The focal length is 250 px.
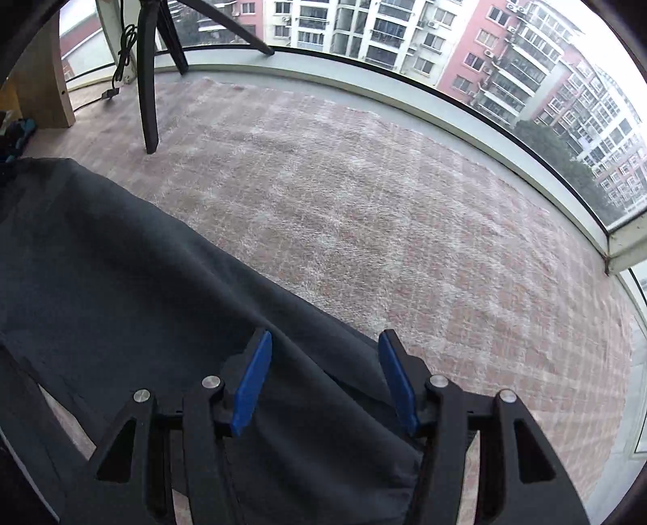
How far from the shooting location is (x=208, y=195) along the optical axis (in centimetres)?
16.9

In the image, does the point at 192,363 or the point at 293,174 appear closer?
the point at 192,363

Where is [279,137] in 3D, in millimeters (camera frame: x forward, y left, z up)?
(193, 39, 115)

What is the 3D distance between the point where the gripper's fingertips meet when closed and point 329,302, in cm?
2.8

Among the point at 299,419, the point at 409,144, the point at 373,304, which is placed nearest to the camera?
the point at 299,419

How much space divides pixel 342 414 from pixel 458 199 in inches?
7.49

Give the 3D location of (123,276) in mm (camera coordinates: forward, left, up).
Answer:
(132, 140, -5)

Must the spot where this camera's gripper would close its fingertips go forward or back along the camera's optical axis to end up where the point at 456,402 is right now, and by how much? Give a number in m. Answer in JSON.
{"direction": "back", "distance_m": 0.070}

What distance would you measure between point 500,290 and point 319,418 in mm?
168

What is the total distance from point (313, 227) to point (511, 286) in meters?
0.174

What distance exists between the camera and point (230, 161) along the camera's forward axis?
18.1 cm

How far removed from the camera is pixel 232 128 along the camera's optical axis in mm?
194

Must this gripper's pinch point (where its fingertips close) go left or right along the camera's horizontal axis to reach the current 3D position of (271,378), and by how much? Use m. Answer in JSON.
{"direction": "left", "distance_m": 0.031}

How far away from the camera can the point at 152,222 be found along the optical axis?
13.4cm

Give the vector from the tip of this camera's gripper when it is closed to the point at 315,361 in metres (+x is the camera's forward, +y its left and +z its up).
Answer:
(0.003, 0.006, -0.015)

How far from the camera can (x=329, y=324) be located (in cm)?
13.5

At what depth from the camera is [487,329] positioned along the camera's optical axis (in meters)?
0.155

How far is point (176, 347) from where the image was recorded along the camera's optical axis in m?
0.124

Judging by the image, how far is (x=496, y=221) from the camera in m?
0.188

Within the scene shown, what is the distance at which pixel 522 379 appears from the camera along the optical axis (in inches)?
5.65

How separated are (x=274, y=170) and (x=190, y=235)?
0.082 meters

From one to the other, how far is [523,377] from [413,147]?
231mm

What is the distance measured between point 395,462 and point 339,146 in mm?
238

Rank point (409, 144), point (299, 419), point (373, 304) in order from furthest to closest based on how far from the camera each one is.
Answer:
point (409, 144) → point (373, 304) → point (299, 419)

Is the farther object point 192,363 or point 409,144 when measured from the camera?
point 409,144

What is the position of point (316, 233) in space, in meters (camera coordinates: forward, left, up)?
(0.166, 0.005, 0.024)

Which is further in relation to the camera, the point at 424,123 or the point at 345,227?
the point at 424,123
